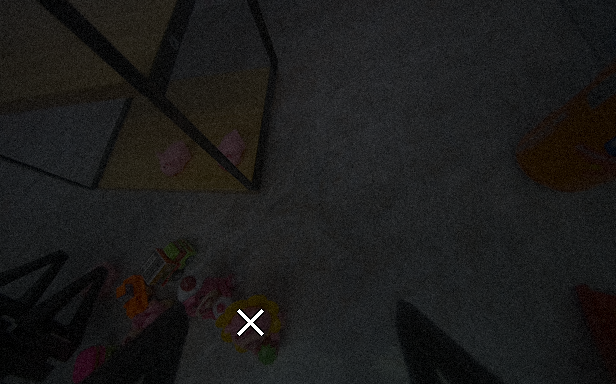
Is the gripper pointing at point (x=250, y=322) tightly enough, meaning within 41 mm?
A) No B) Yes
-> A
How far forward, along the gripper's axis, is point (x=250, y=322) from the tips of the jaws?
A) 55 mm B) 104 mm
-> A
